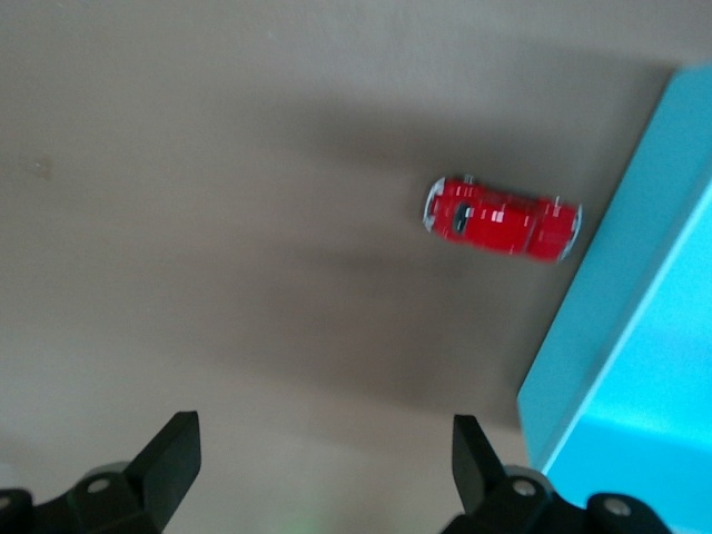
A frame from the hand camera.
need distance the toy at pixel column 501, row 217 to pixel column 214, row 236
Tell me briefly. The distance is about 23.4 centimeters.
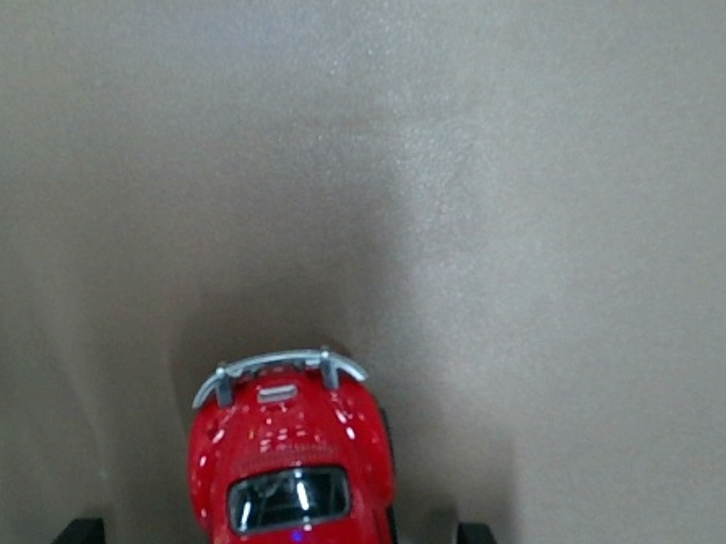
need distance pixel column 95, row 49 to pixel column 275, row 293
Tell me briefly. The distance is about 6.7 centimeters.
